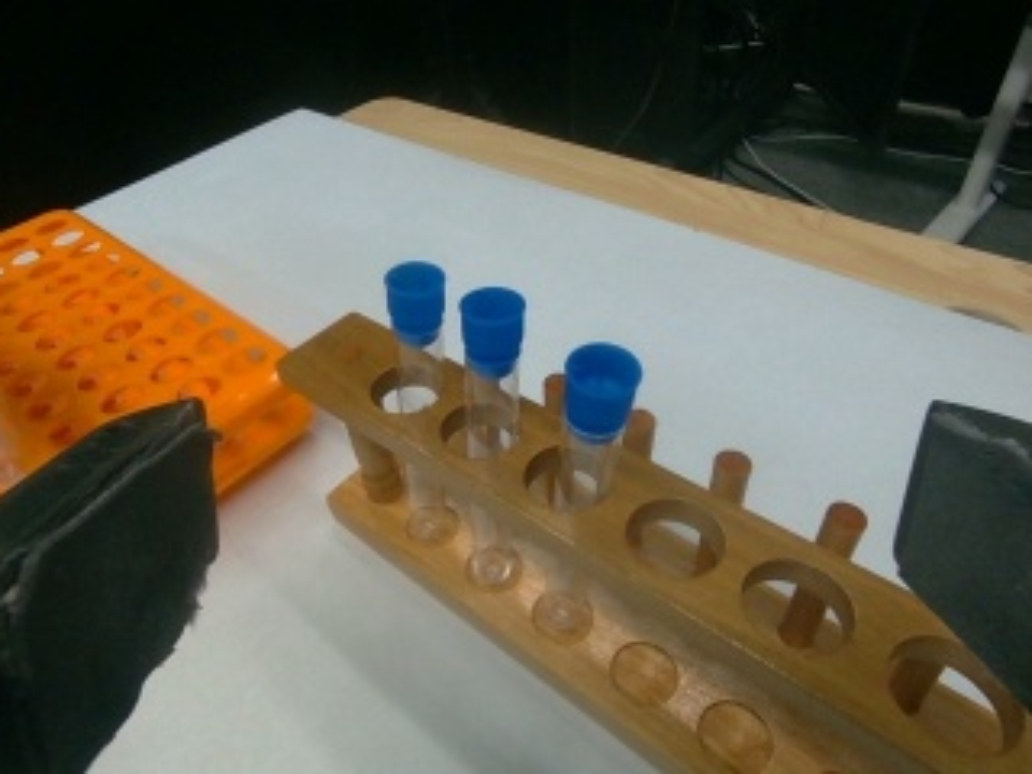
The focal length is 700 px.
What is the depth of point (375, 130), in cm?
63.4
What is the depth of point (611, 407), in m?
0.148
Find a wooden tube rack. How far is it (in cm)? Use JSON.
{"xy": [714, 588], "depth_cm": 15.4}
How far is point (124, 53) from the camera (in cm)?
103.6
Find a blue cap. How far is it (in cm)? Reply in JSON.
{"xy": [491, 304], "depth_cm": 17.6}
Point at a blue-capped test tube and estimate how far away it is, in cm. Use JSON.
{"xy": [601, 366], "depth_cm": 15.5}
